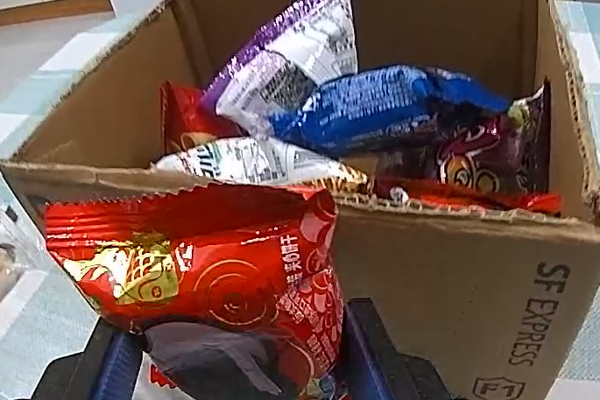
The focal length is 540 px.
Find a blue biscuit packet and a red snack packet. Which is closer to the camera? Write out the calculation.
Blue biscuit packet: pixel (391, 107), depth: about 17.4 cm
Red snack packet: pixel (225, 284), depth: about 9.7 cm
Depths: 9.7 < 17.4
Closer to the camera: red snack packet
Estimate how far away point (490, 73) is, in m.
0.24
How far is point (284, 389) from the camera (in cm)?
11.6
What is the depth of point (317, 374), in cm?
11.1
